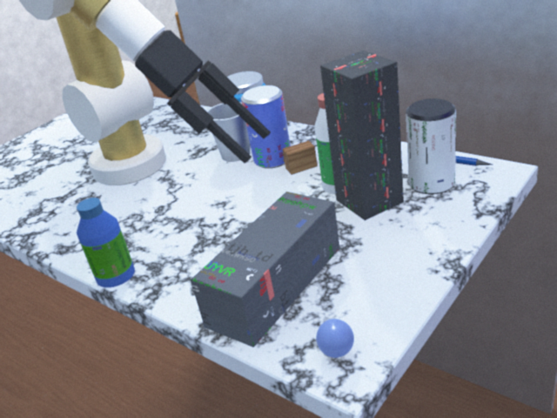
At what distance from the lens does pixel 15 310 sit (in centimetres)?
218.3

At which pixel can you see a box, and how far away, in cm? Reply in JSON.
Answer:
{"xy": [266, 267], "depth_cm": 65.5}

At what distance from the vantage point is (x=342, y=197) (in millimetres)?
860

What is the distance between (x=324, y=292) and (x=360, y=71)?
0.887 feet

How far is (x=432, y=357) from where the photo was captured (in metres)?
1.660

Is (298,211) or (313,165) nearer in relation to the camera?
(298,211)

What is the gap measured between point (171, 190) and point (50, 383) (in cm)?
116.0

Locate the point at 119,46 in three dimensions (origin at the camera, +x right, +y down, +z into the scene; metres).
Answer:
(-0.199, -0.203, 0.752)

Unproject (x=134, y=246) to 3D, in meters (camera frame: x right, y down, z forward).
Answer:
(-0.207, 0.054, 0.863)

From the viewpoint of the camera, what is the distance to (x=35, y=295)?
7.346ft

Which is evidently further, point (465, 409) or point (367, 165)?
point (465, 409)

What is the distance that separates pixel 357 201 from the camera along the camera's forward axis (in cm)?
82.6

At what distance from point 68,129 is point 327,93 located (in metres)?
0.711

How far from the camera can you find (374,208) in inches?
32.59

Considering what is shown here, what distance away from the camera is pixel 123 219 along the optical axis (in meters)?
0.930

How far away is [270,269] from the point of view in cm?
65.4

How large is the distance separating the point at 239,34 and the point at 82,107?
615mm

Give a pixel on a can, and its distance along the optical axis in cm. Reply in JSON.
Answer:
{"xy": [273, 118], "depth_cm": 94.7}

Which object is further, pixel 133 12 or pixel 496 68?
pixel 496 68
